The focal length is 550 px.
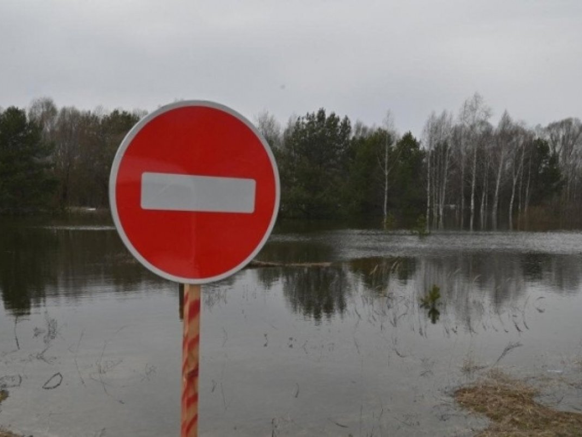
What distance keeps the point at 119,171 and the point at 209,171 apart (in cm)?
36

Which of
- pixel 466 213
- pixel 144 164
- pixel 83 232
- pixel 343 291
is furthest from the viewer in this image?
pixel 466 213

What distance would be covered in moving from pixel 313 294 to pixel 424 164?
56609mm

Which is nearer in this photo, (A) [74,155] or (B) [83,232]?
(B) [83,232]

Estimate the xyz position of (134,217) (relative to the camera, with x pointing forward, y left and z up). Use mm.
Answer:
(2154, 617, 2)

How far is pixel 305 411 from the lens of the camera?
517 centimetres

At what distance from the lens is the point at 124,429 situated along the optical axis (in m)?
4.67

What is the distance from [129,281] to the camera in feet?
42.5

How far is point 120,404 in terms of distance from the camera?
524 centimetres

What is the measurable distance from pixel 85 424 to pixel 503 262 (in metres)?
15.7

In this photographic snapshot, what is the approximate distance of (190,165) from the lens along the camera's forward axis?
87.3 inches

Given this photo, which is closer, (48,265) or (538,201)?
(48,265)

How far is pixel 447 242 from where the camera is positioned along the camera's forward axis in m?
25.7

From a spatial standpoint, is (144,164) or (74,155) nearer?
(144,164)

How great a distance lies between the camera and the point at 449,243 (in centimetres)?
2479

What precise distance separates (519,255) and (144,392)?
17535 millimetres

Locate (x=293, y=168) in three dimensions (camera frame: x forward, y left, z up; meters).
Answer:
(43.48, -0.21, 3.96)

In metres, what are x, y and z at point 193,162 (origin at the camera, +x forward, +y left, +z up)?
(2.22, 0.40, 0.23)

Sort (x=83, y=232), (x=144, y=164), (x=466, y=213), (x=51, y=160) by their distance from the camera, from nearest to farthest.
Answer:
1. (x=144, y=164)
2. (x=83, y=232)
3. (x=51, y=160)
4. (x=466, y=213)

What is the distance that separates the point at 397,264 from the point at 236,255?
1502cm

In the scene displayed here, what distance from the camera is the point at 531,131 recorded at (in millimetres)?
66399

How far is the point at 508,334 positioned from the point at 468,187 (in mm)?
64726

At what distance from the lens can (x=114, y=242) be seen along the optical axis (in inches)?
880
